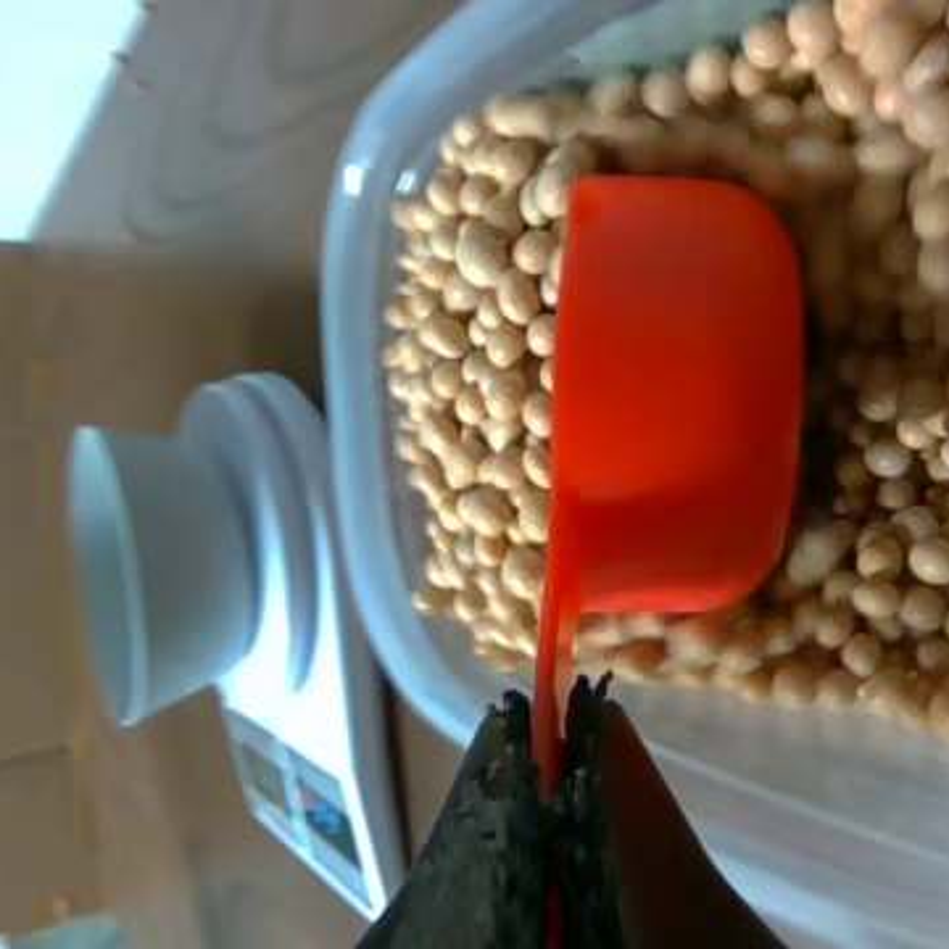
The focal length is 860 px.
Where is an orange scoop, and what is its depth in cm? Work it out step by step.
Location: (676, 438)
Edges: (553, 480), (792, 493)
Span in pixels = sqrt((792 - 553)**2 + (493 - 480)**2) = 239 px
Real span ~ 3.0 cm
Distance from the camera = focal length * real span / span in pixels = 860 * 3.0 / 239 = 10.8 cm
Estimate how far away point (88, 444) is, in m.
0.350
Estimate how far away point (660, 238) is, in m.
0.106
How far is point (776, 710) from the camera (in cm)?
12.0
